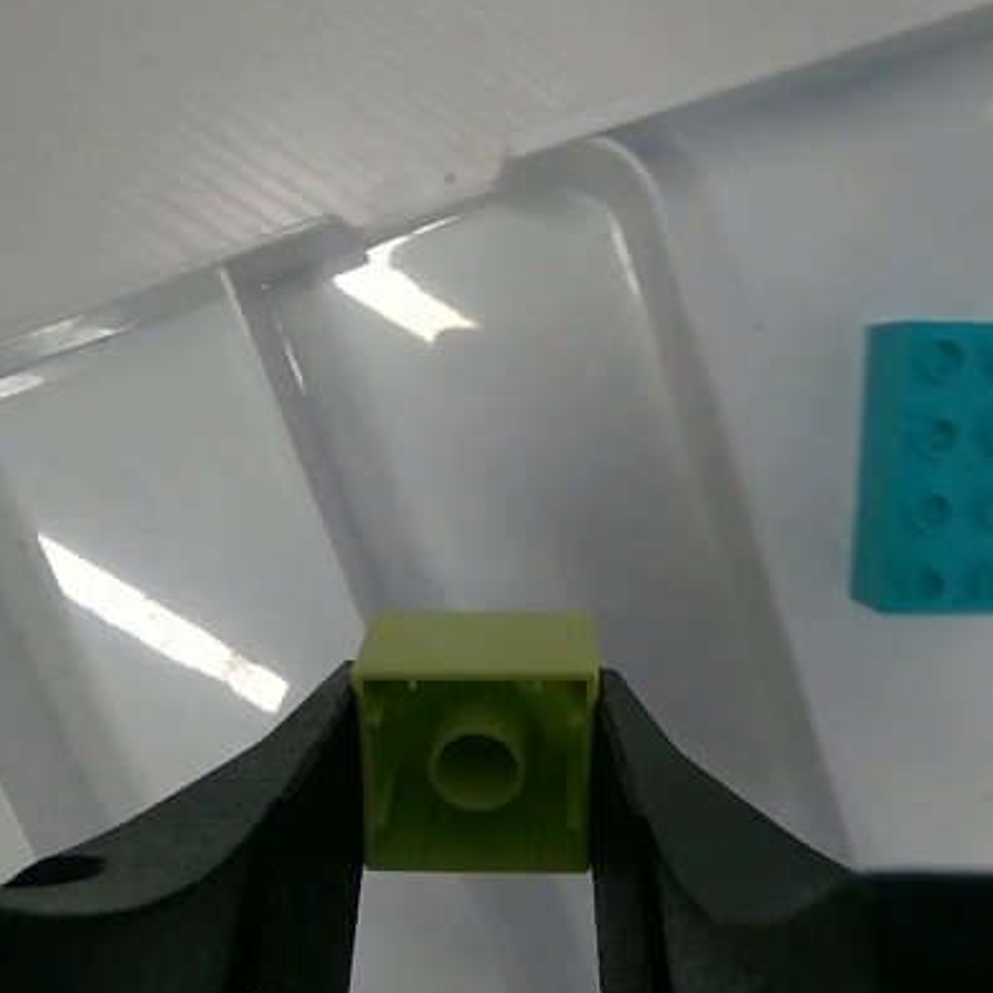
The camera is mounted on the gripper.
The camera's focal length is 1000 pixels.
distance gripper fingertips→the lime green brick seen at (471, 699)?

~16 millimeters

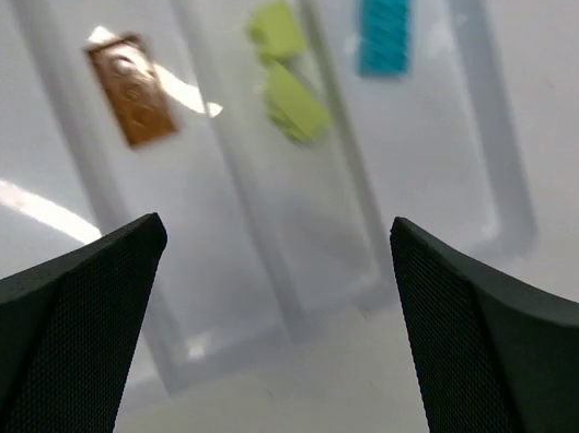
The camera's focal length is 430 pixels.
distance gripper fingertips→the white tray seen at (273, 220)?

~142 millimeters

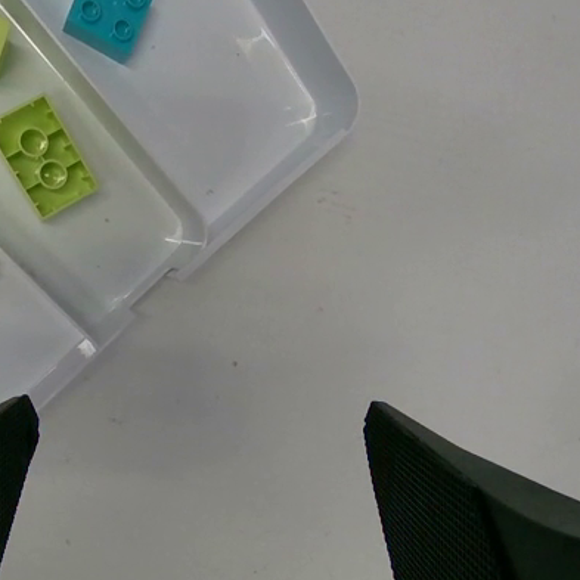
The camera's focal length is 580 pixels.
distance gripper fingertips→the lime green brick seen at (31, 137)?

~176 millimeters

